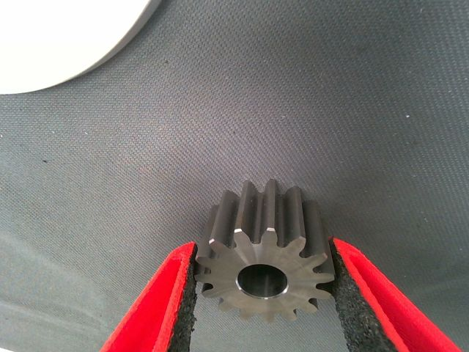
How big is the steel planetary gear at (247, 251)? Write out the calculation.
Physical size ≈ 3.7 cm
Opposite edges: (196, 255), (328, 247)
Size in the image = sqrt((328 - 196)^2 + (255 - 247)^2) = 132 px
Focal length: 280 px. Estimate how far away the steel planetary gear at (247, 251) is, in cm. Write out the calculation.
Distance = focal length * physical size / size in the image = 280 * 3.7 / 132 = 7.8 cm
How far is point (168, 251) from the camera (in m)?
0.119
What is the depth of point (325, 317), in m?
0.129
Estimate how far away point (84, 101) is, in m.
0.087
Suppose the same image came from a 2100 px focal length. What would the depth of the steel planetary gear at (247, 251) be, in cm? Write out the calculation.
Distance = focal length * physical size / size in the image = 2100 * 3.7 / 132 = 58.9 cm
